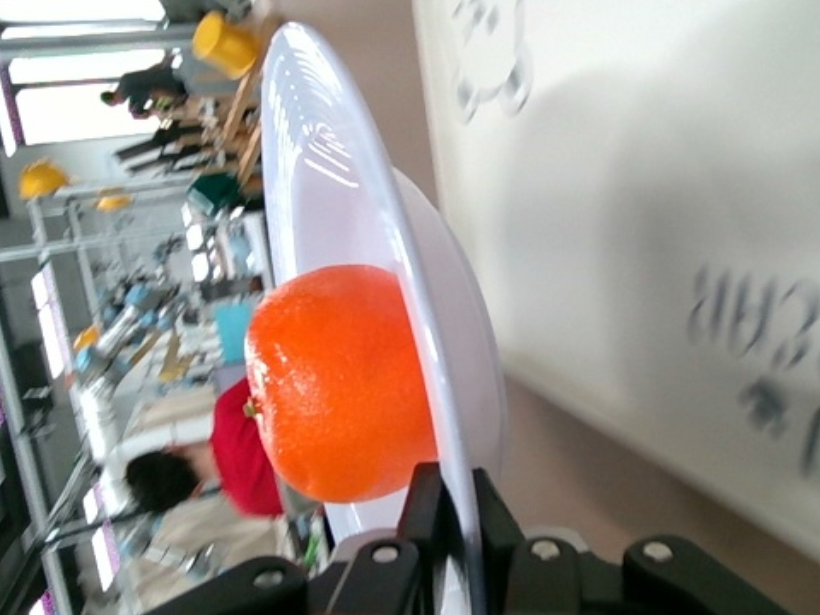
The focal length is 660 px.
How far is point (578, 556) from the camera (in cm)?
11.5
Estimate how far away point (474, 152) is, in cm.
41.6
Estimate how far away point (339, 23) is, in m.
0.687
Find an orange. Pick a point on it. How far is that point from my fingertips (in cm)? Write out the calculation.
Where the fingertips would meet: pixel (461, 498), depth ≈ 16.4 cm
Orange: pixel (339, 400), depth ≈ 18.1 cm
Ahead = object depth − fingertip depth = 18.1 − 16.4 = 1.7 cm
Right of the fingertips ≈ -3.5 cm
Down from the fingertips ≈ -2.0 cm
Straight-line distance = √(ahead² + right² + down²) = √(1.7² + (-3.5)² + (-2.0)²) = 4.4 cm
